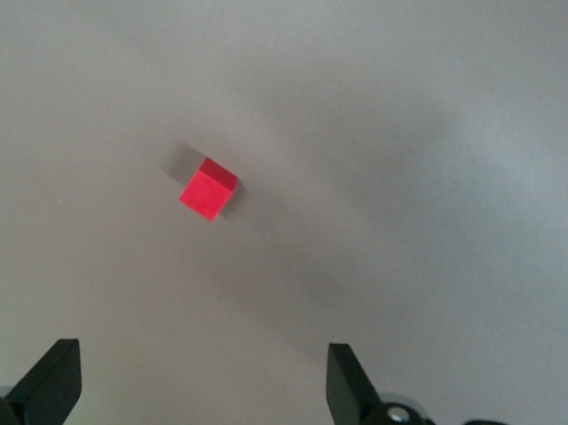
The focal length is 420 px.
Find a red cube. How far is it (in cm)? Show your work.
Location: (209, 189)
Endpoints: (196, 210), (223, 169)
Apparent size = √((223 − 196)² + (210 − 169)²) = 49 px
True size ≈ 4.3 cm
Depth = focal length × true size / apparent size = 420 × 4.3 / 49 = 36.9 cm
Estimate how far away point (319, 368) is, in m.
0.449
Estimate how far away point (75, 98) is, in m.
0.366
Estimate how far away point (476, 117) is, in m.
0.320
